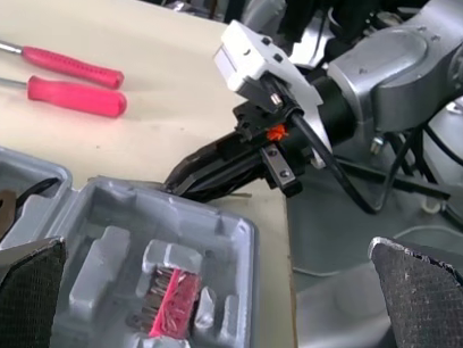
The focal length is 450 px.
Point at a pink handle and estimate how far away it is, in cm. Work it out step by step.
Location: (111, 79)
Edges: (21, 52), (121, 81)
Apparent span = sqrt((121 - 21)^2 + (81 - 52)^2) = 104 px
Physical span: about 10.0 cm
Depth = focal length * physical span / apparent span = 450 * 10.0 / 104 = 43.3 cm
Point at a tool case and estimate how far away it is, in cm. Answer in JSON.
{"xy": [126, 232], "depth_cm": 25.9}
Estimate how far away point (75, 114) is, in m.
0.39
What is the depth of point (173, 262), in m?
0.25
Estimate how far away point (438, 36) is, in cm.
28.2
